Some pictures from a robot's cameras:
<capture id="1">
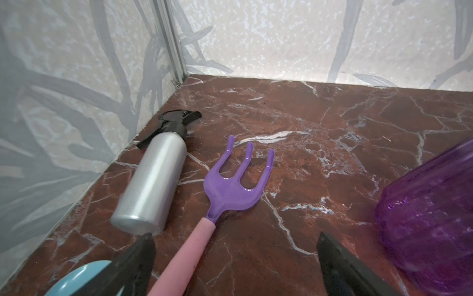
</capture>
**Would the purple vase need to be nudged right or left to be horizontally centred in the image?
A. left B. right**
A.

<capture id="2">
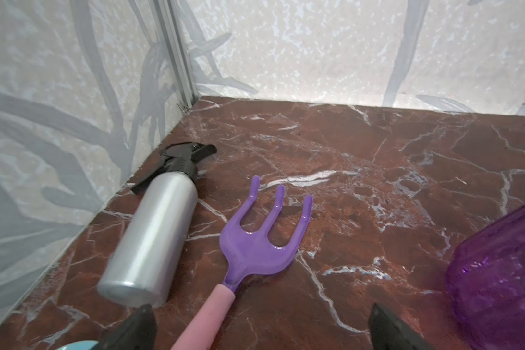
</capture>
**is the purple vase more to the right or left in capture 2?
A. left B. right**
B.

